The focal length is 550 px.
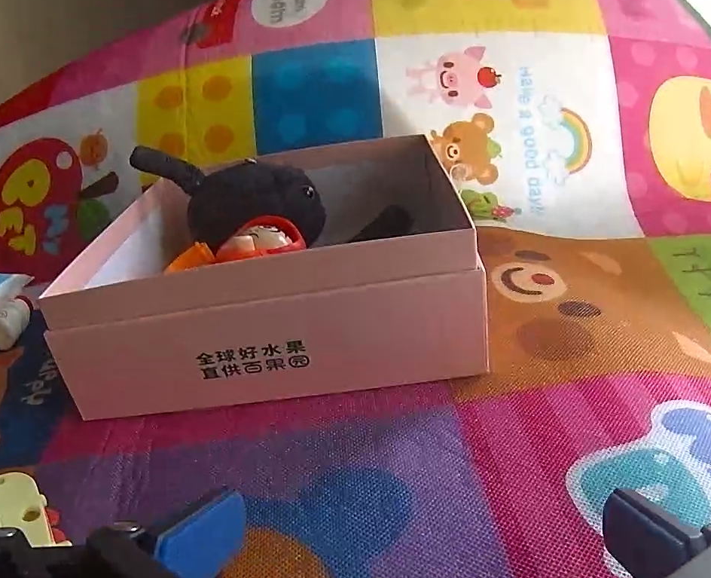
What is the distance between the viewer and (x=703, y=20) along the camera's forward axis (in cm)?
42.5

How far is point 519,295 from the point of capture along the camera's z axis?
29.7cm

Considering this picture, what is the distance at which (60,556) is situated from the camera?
0.082 meters

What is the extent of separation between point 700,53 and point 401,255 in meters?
0.416

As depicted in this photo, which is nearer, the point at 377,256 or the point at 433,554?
the point at 433,554

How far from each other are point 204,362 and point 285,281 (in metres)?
0.053

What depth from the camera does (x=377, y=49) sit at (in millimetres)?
428

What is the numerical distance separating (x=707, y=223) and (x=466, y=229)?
0.318 m

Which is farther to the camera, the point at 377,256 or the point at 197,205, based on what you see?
the point at 197,205

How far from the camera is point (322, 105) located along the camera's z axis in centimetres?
42.9

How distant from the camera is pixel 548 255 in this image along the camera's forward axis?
350 mm

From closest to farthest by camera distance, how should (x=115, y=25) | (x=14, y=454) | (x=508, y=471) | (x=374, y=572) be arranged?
(x=374, y=572) < (x=508, y=471) < (x=14, y=454) < (x=115, y=25)

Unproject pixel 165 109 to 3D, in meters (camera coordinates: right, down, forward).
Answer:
(-0.159, -0.150, 0.432)

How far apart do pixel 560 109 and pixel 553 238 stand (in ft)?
0.382

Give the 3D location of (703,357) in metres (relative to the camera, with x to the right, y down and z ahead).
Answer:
(0.184, 0.032, 0.255)

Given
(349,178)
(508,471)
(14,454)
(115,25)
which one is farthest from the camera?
(115,25)

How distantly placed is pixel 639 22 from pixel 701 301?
267mm

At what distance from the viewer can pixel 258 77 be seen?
430 millimetres

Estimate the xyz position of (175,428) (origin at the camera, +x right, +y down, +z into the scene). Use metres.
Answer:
(-0.083, 0.061, 0.240)

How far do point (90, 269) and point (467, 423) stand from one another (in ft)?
0.683

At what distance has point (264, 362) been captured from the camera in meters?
0.236

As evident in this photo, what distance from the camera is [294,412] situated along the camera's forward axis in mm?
237
